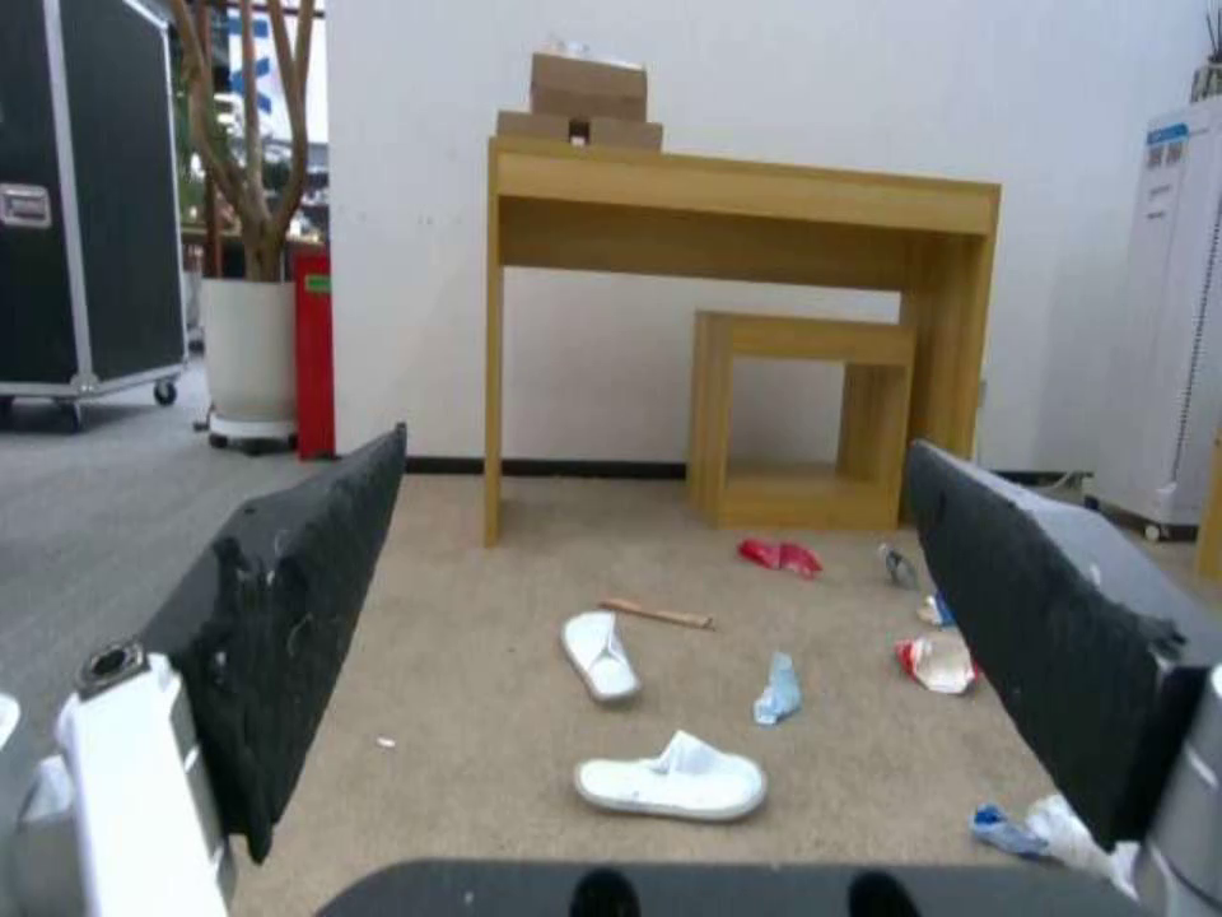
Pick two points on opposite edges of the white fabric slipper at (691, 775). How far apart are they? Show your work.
Real size: about 25.6 cm
Edge pixels: (582, 764), (765, 783)
Apparent size = sqrt((765 - 582)^2 + (783 - 764)^2) = 184 px
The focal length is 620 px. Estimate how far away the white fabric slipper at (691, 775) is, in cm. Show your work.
Depth = focal length * real size / apparent size = 620 * 25.6 / 184 = 86.3 cm
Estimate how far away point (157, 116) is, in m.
2.695
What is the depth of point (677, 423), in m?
2.269
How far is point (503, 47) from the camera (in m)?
2.020
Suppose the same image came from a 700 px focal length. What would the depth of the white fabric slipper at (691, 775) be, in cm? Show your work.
Depth = focal length * real size / apparent size = 700 * 25.6 / 184 = 97.4 cm
